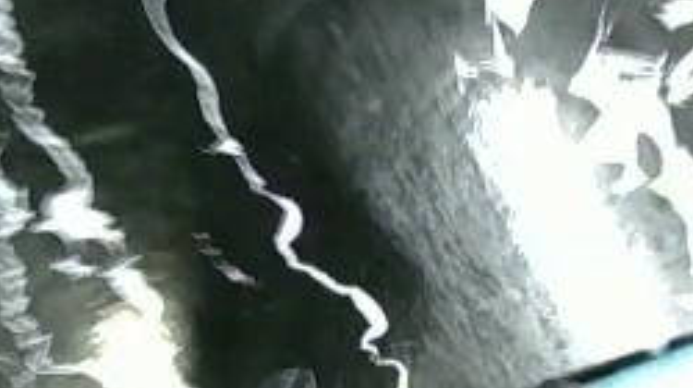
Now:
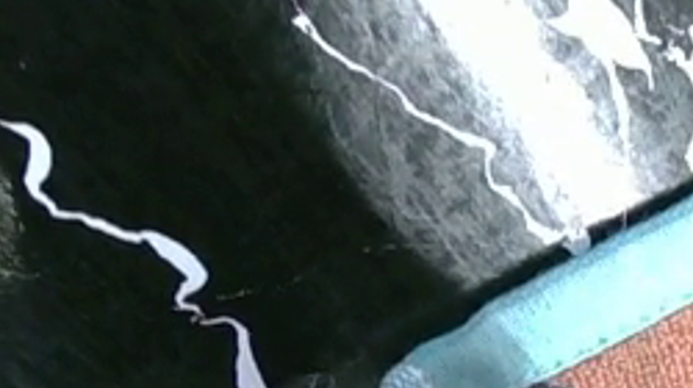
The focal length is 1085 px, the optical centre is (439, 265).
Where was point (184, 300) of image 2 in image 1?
[367, 343]
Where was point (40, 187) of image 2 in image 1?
[288, 244]
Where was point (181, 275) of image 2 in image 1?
[368, 324]
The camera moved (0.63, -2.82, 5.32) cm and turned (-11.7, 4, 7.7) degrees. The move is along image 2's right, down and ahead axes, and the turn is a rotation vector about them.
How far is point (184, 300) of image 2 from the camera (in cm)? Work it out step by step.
Same point in image 1: (367, 343)
Lens distortion: small
Corrected for the turn = (367, 343) rotated by (11.7, -4, -7.7) degrees = (286, 135)
Shift in y = 135 − 300 = -165 px
Pixels from centre = 135 − 265 = -130 px
Depth = (focal length × move down − pixels from centre × move ahead) ÷ shift = (1085 × (-2.82) − (-130) × 5.32) ÷ (-165) = (-3059.7 − (-691.6)) ÷ (-165) = -2368.1 ÷ (-165) = 14.4 cm
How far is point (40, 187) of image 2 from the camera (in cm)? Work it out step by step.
Same point in image 1: (288, 244)
Lens distortion: small
Corrected for the turn = (288, 244) rotated by (11.7, -4, -7.7) degrees = (189, 44)
Shift in x = 189 − 40 = 149 px
Pixels from centre = 189 − 439 = -250 px
Depth = (focal length × move right − pixels from centre × move ahead) ÷ shift = (1085 × 0.63 − (-250) × 5.32) ÷ 149 = (683.55 − (-1330)) ÷ 149 = 2013.55 ÷ 149 = 13.5 cm
